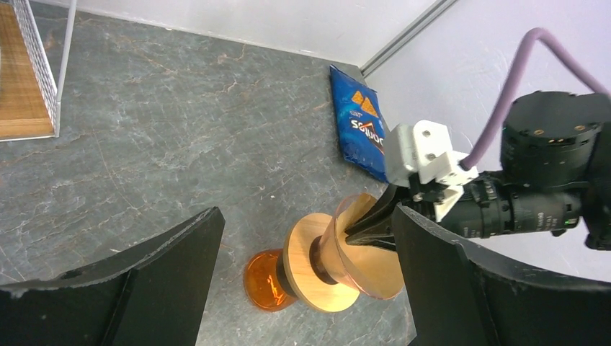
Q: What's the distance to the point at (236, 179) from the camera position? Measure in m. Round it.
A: around 0.52 m
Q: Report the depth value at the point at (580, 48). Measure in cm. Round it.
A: around 65 cm
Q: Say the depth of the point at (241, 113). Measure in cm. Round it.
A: around 59 cm
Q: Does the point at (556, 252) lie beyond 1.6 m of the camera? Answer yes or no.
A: no
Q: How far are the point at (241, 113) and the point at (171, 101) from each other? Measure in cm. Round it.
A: around 13 cm
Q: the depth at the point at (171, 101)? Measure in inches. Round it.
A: around 20 in
